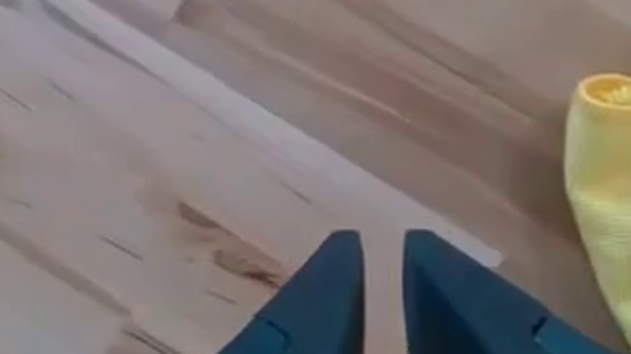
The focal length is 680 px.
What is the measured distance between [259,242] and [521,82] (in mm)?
107

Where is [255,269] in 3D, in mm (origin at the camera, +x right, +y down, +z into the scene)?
(-21, 33, 244)

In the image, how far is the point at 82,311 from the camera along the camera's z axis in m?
0.254

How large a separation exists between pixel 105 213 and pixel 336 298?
188mm

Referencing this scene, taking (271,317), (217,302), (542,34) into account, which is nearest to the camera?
(271,317)

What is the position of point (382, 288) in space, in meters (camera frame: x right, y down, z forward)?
(0.024, 0.039, 0.239)

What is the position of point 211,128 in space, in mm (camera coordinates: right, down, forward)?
(-37, -18, 243)

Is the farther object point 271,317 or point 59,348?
point 59,348

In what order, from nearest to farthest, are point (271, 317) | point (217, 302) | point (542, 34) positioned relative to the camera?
point (271, 317) < point (542, 34) < point (217, 302)

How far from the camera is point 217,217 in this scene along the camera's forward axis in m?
0.245

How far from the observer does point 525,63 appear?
228 millimetres

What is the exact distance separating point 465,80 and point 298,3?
2.53 inches

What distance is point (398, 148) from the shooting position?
0.235m

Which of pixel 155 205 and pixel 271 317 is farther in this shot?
pixel 155 205

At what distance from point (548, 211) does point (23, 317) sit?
195mm

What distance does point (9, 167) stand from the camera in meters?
0.254

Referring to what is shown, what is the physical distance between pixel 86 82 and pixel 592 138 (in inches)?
6.98

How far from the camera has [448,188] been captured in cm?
23.4

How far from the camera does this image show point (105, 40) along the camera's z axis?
0.246m

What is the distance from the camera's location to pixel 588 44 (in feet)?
0.737

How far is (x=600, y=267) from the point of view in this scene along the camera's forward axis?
218 mm

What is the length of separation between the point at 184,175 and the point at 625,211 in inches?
5.88
